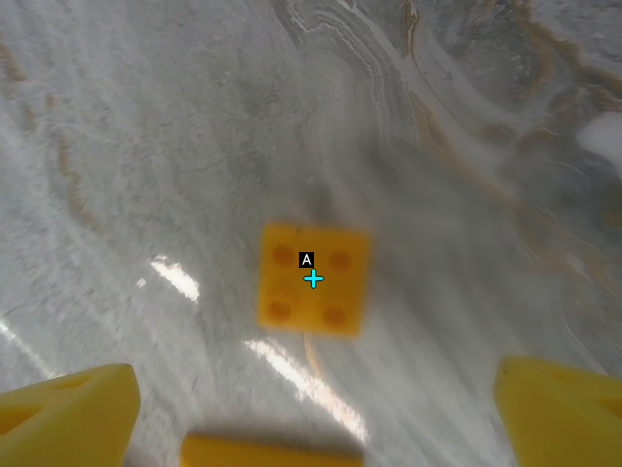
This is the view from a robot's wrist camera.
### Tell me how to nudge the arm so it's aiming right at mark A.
Left: 0.0 inches, up: 0.5 inches.

